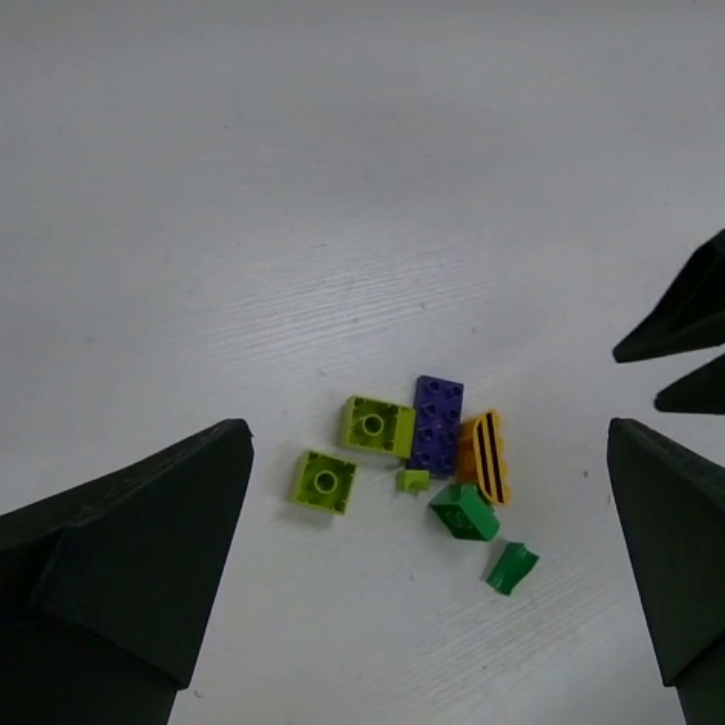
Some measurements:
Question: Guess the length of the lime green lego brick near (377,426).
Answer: My estimate is 4.6 centimetres.

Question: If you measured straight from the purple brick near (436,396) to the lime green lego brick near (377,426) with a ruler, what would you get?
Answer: 5.0 centimetres or so.

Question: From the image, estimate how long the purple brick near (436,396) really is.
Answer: About 6.2 centimetres.

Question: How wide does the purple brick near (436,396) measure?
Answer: It's about 3.0 centimetres across.

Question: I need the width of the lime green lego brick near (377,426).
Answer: Looks like 3.1 centimetres.

